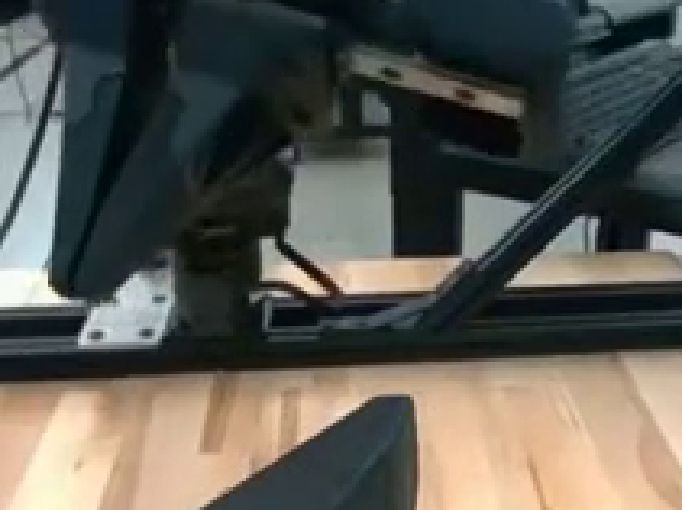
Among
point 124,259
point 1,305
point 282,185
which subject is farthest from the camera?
point 1,305

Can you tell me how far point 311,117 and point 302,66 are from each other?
0.080ft

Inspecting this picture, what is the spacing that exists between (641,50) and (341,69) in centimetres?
95.1

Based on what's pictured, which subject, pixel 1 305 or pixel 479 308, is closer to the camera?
pixel 479 308

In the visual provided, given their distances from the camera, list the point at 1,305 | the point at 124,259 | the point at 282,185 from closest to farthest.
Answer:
the point at 124,259
the point at 282,185
the point at 1,305

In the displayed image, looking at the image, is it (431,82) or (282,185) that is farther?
(282,185)

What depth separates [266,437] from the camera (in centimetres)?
61.6

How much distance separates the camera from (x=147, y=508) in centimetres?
56.1

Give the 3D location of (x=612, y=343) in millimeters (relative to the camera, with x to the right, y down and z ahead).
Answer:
(184, 60, 690)

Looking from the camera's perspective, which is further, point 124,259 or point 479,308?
point 479,308

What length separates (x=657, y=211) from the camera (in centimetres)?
82.9

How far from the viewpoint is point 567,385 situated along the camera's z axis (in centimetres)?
65.1

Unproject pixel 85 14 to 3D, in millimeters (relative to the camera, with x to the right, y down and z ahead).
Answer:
(-57, -55, 256)

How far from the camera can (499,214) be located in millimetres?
962

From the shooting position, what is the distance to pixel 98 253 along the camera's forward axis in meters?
0.250

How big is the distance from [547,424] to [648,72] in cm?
55.3

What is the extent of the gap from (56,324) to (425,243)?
0.413 meters

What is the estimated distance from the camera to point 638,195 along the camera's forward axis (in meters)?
0.846

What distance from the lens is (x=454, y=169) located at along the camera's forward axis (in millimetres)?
982

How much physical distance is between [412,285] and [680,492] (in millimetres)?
303

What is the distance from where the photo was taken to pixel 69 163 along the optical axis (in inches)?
10.02

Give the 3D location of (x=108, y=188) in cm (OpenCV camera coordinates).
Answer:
(-5.2, -1.5, 25.5)

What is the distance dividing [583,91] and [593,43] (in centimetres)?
15.9
